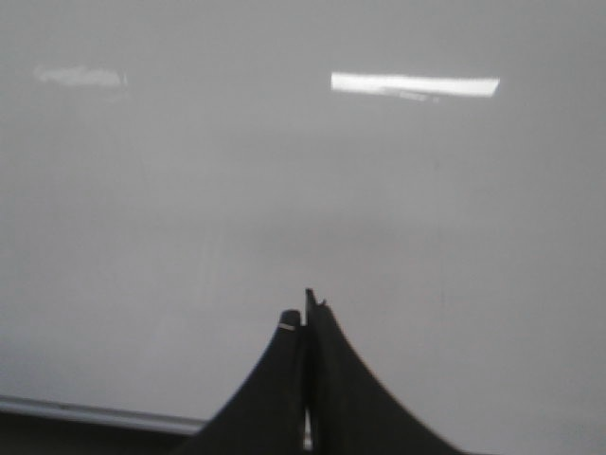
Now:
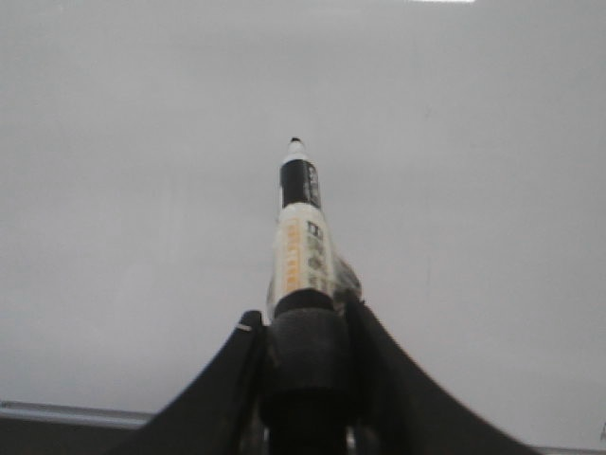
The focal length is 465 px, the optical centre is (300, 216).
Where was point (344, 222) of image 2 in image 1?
[372, 262]
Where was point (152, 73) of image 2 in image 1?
[223, 140]
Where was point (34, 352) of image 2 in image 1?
[98, 377]
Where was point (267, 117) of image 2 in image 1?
[310, 174]
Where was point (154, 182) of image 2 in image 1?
[217, 226]
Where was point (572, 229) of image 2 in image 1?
[570, 274]
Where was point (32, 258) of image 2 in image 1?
[109, 289]
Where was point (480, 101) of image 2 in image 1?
[483, 164]
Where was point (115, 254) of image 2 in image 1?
[178, 287]
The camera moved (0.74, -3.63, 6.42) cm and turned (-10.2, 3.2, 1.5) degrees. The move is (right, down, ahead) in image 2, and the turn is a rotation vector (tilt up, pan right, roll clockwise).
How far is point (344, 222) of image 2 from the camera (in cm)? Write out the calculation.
Match in image 1: (372, 262)
Lens distortion: small
Without the rotation = (372, 262) rotated by (10.2, -3.2, -1.5) degrees = (346, 177)
Disparity in y = 177 − 222 = -45 px
Pixels from centre = 177 − 216 = -39 px
Depth = (focal length × move down − pixels from centre × move ahead) / disparity = (465 × (-3.63) − (-39) × 6.42) / (-45) = (-1687.95 − (-250.38)) / (-45) = -1437.57 / (-45) = 31.9 cm
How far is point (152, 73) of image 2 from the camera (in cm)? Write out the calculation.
Match in image 1: (223, 140)
Lens distortion: small
Without the rotation = (223, 140) rotated by (10.2, -3.2, -1.5) degrees = (188, 53)
Disparity in x = 188 − 152 = 36 px
Pixels from centre = 188 − 300 = -112 px
Depth = (focal length × move right − pixels from centre × move ahead) / disparity = (465 × 0.74 − (-112) × 6.42) / 36 = (344.1 − (-719.04)) / 36 = 1063.14 / 36 = 29.5 cm
